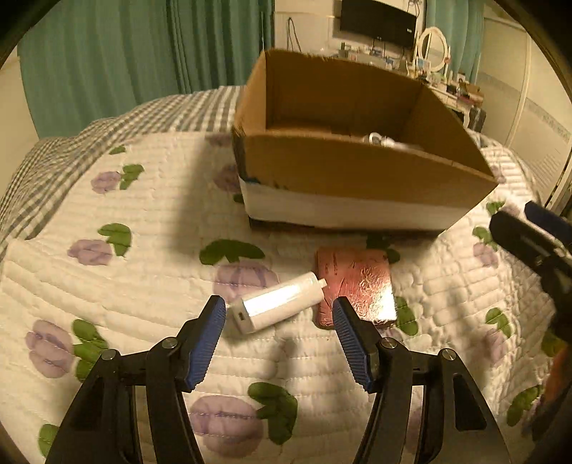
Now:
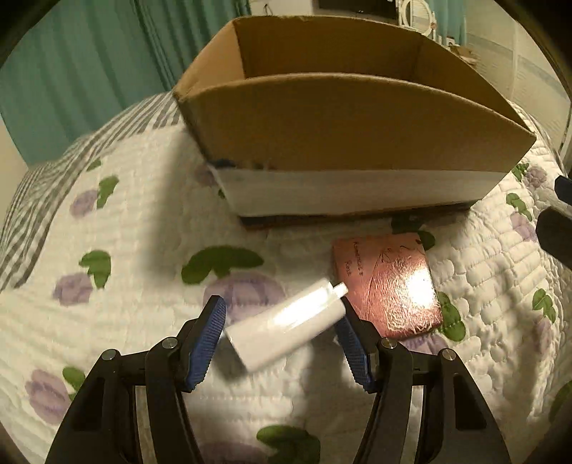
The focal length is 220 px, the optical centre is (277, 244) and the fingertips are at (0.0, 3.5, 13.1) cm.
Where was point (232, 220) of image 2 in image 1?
[243, 221]
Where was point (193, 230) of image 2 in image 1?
[211, 223]
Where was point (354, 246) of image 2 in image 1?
[333, 254]
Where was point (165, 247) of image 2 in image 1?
[185, 233]
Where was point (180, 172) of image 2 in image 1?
[202, 174]
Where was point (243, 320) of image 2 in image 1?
[245, 297]
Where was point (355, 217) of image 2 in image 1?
[338, 231]
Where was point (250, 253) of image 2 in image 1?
[255, 248]
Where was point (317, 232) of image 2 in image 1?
[307, 239]
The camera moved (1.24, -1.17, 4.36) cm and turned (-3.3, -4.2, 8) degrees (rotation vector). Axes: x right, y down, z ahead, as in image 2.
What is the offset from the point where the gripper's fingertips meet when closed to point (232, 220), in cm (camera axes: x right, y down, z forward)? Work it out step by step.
In image 1: (243, 221)
Lens distortion: small
With the camera's turn undone = (243, 221) rotated by (3.3, 4.2, -8) degrees = (255, 212)
Parallax in x = 255 - 232 = 23 px
Pixels from centre = 255 - 277 = -22 px
Depth = (focal length * move right - pixels from centre * move ahead) / parallax = (220 * 1.24 - (-22) * 4.36) / 23 = (272.8 - (-95.92)) / 23 = 368.72 / 23 = 16.0 cm
Right of the camera = (x - centre x) * depth / focal length = (232 - 277) * 16.0 / 220 = -3.3 cm
Down from the camera = (y - centre y) * depth / focal length = (220 - 244) * 16.0 / 220 = -1.7 cm
From the fingertips = (right, down, depth) - fingertips = (-3.3, -1.7, 16.0) - (0.0, 3.5, 13.1) = (-3.3, -5.2, 2.9) cm
Between the fingers? no
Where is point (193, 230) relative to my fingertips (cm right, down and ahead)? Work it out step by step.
In image 1: (211, 223)
Lens distortion: small
With the camera's turn undone = (211, 223) rotated by (3.3, 4.2, -8) degrees = (225, 219)
Parallax in x = 225 - 193 = 32 px
Pixels from centre = 225 - 277 = -52 px
Depth = (focal length * move right - pixels from centre * move ahead) / parallax = (220 * 1.24 - (-52) * 4.36) / 32 = (272.8 - (-226.72)) / 32 = 499.52 / 32 = 15.6 cm
Right of the camera ≈ -6.3 cm
Down from the camera ≈ -1.1 cm
From the fingertips = (right, down, depth) - fingertips = (-6.3, -1.1, 15.6) - (0.0, 3.5, 13.1) = (-6.3, -4.6, 2.5) cm
Between the fingers? no
